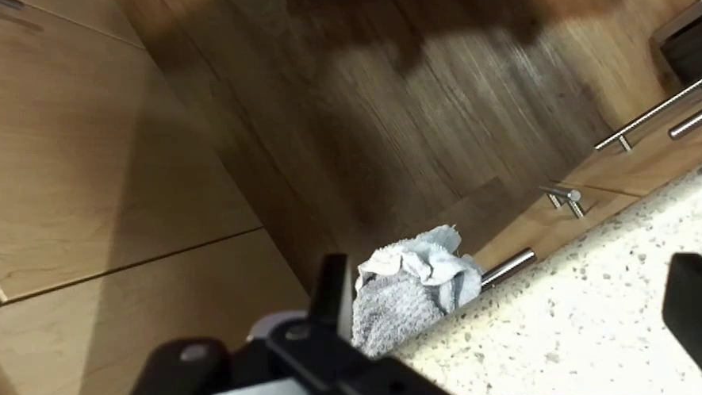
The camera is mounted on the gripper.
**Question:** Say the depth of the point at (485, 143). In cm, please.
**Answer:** approximately 116.4 cm

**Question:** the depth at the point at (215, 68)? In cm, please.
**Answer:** approximately 125.5 cm

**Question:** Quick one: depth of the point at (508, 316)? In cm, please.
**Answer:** approximately 32.4 cm

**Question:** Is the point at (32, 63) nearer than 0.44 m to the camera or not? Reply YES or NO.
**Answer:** NO

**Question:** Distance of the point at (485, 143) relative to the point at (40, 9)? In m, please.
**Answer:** approximately 0.782 m

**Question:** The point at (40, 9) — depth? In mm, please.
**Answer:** approximately 887 mm

